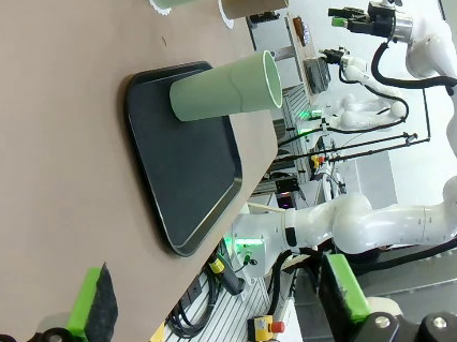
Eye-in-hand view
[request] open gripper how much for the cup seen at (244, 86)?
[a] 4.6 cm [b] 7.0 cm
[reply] [b]
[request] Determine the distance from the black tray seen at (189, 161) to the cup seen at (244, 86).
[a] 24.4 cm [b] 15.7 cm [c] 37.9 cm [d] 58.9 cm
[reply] [b]
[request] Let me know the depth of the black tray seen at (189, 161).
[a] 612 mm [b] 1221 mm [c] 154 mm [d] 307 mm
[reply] [a]
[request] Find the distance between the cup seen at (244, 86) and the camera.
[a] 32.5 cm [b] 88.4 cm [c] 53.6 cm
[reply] [c]
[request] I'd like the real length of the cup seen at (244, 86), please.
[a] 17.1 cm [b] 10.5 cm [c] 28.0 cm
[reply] [a]
